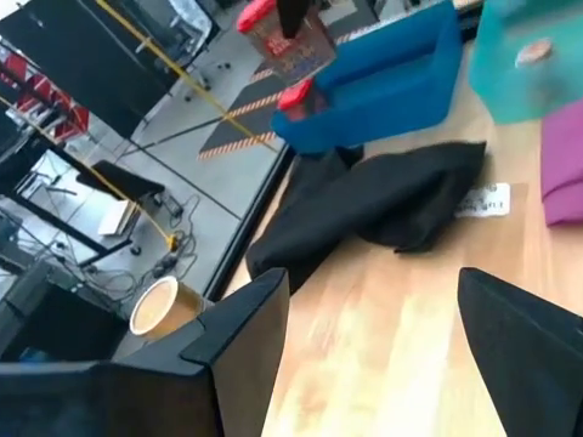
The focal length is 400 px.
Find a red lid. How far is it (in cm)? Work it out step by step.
Pixel: (292, 98)
Opposite edges: (278, 104), (312, 84)
Apparent span = √((312 − 278)² + (104 − 84)²) = 39 px
Actual span ≈ 5.5 cm
Depth = focal length × actual span ÷ apparent span = 400 × 5.5 ÷ 39 = 56.4 cm
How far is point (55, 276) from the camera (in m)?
2.189
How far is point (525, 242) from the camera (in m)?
0.318
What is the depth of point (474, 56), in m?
0.398
